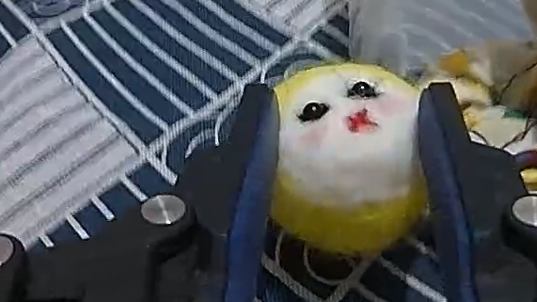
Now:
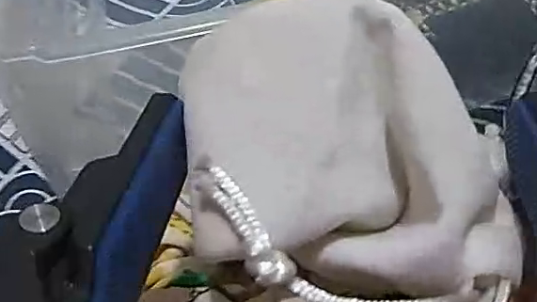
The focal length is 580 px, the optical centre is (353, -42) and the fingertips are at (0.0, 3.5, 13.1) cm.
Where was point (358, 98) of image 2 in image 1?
out of view
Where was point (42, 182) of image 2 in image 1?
[320, 58]
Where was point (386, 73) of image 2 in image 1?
out of view
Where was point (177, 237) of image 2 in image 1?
[475, 92]
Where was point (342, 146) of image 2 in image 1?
out of view
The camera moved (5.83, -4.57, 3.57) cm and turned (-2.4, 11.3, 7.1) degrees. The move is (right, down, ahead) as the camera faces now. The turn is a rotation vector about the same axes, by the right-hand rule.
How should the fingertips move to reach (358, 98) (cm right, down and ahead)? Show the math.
In image 1: out of view, so can't triangulate
Depth: about 11.2 cm
Right of the camera = (x - centre x) * depth / focal length = (358 - 353) * 11.2 / 580 = 0.1 cm
Down from the camera = (y - centre y) * depth / focal length = (98 - (-42)) * 11.2 / 580 = 2.7 cm
Offset = (right, down, depth) - fingertips = (0.1, 2.7, 11.2) - (0.0, 3.5, 13.1) = (0.1, -0.8, -1.9) cm
Between the fingers? maybe
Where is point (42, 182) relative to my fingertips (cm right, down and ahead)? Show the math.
In image 1: (320, 58)
Lens distortion: too large to triangulate
Depth: about 16.8 cm
Right of the camera: about -10.7 cm
Down from the camera: about 7.7 cm
Offset = (right, down, depth) - fingertips = (-10.7, 7.7, 16.8) - (0.0, 3.5, 13.1) = (-10.7, 4.2, 3.7) cm
Between the fingers? no
